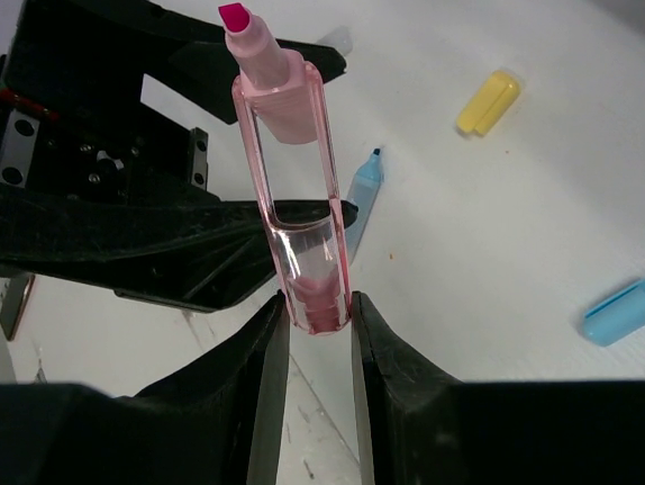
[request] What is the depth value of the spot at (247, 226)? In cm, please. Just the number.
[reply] 16.1
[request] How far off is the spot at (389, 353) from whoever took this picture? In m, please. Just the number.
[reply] 0.091
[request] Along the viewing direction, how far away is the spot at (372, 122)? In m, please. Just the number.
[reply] 0.370
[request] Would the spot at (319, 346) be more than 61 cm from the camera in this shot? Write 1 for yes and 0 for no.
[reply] 0
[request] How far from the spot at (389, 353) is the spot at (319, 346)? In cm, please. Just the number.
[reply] 31.5
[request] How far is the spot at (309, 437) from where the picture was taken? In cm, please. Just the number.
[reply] 39.8
